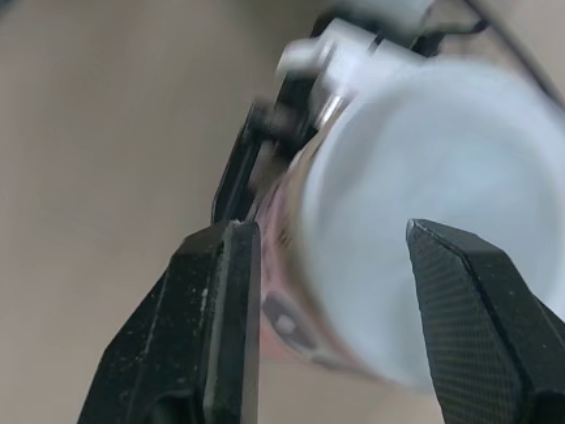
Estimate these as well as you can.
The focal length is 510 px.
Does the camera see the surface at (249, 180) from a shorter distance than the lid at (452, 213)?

no

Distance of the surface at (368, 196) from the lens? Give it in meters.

0.102 meters

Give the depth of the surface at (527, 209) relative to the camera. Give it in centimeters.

10.9 centimeters

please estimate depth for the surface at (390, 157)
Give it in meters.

0.103 meters

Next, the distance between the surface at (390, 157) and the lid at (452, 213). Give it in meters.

0.017 meters

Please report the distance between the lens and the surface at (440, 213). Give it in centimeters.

10.4 centimeters

